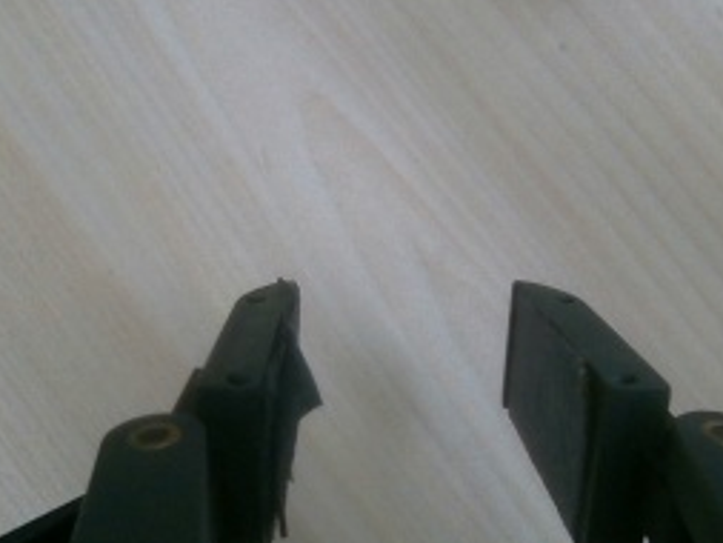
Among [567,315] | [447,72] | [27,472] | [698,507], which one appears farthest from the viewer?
[447,72]

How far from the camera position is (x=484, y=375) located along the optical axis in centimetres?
15.7

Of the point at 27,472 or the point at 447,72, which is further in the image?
the point at 447,72

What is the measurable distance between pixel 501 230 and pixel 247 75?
78 mm

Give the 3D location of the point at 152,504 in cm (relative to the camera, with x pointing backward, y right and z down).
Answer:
(-5.8, -2.0, 2.2)

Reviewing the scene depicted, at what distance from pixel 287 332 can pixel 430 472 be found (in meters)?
0.075

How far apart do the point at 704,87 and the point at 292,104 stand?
0.115 m

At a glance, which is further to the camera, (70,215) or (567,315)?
(70,215)

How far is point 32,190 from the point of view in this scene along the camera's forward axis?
5.98 inches

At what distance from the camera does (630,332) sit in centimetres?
16.3

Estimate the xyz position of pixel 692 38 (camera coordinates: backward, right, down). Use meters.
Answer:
(-0.179, 0.094, -0.066)

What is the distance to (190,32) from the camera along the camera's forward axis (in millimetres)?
163

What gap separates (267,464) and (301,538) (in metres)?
0.082

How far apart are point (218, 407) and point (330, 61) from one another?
0.118 m

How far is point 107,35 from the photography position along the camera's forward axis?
0.160 metres

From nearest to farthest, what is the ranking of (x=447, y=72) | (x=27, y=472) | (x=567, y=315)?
(x=567, y=315)
(x=27, y=472)
(x=447, y=72)

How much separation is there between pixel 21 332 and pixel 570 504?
12.8 centimetres

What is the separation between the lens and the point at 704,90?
0.580 feet

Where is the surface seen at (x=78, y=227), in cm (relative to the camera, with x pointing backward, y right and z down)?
(-15.2, -7.0, -1.1)

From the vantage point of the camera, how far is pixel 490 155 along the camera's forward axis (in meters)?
0.167

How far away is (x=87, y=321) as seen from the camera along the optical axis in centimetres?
14.8

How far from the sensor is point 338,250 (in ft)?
0.518

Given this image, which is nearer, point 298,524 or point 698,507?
point 698,507
